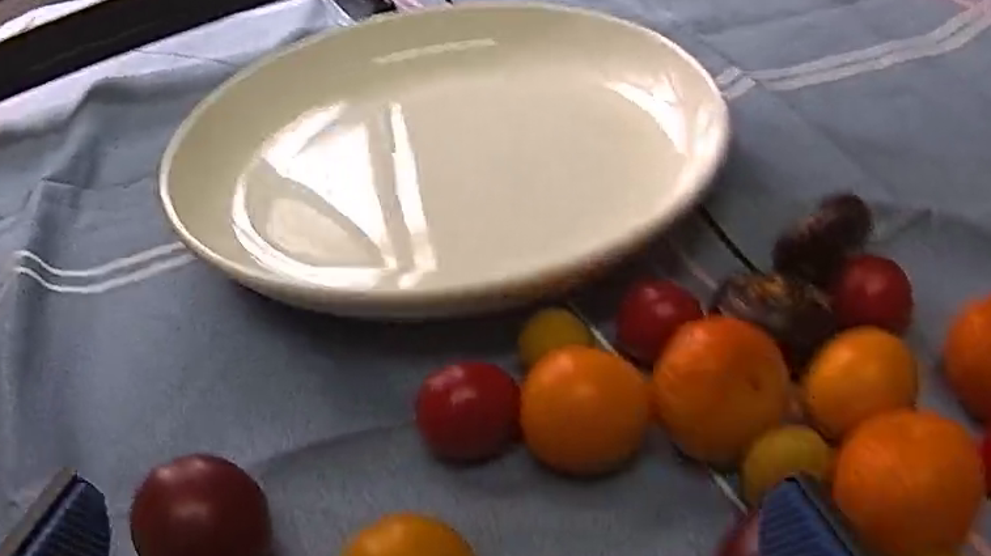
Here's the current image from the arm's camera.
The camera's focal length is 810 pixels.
Query: Horizontal position check: is the white plate at <469, 158> right or left of the dark red fruit at <199, 512> in the image?
Result: right
Query: Is a finger opening of 0.6 inches too small for the red tomato at <469, 400>? (Y/N)
Result: Y
Query: compared to the red tomato at <469, 400>, is the white plate at <469, 158> farther from or closer to the camera?
Result: farther
Query: Imagine someone sliding the red tomato at <469, 400> over to the dark red fruit at <199, 512>. Right or left, in the image?
Result: left
Query: what's the camera-frame offset from the orange at <723, 382> to the white plate at <469, 158> (left/right, up/down, forward/back)?
Result: left by 2.6 inches, up by 3.2 inches, forward by 6.2 inches
Query: To reach where the dark red fruit at <199, 512> sits, must the white plate at <469, 158> move closer to the camera or farther from the camera?
Result: closer
Query: As seen in the frame, should the white plate at <469, 158> be carried up or down to reach the dark red fruit at <199, 512>?
Result: down
